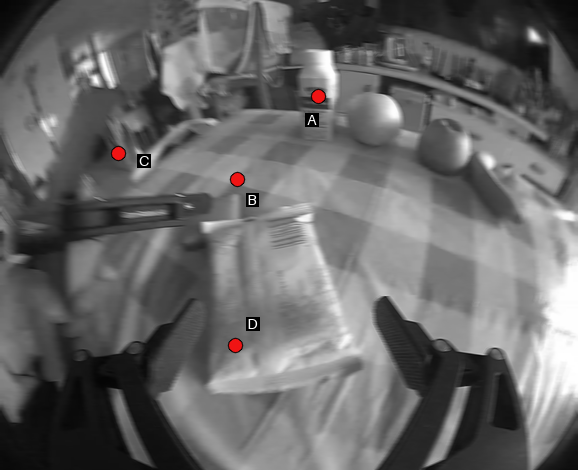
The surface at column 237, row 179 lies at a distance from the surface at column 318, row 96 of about 15.3 cm.
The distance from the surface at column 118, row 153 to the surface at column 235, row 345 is 217.8 cm.
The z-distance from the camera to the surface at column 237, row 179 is 26.0 cm.
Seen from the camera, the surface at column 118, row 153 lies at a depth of 143.8 cm.
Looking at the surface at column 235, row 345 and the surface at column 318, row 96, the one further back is the surface at column 318, row 96.
